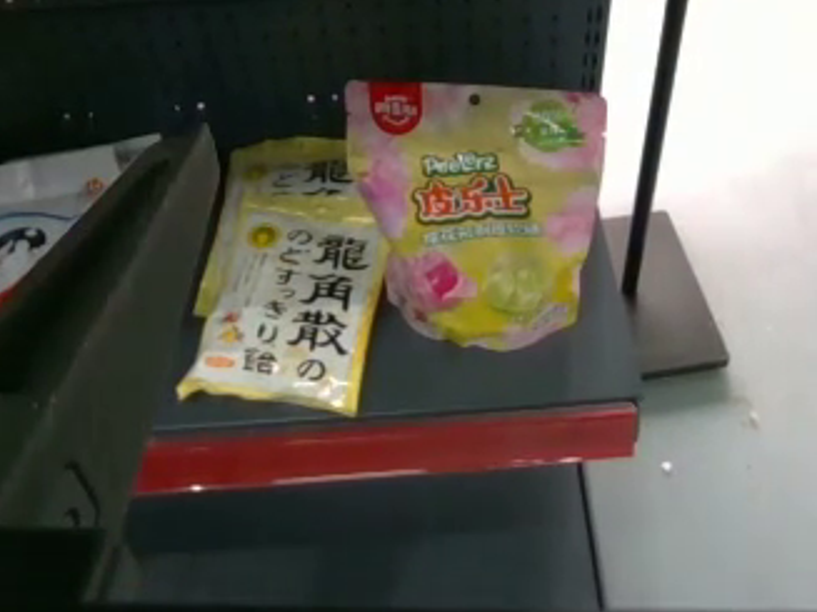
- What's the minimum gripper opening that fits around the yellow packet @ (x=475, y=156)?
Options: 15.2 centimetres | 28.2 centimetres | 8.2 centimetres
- 15.2 centimetres
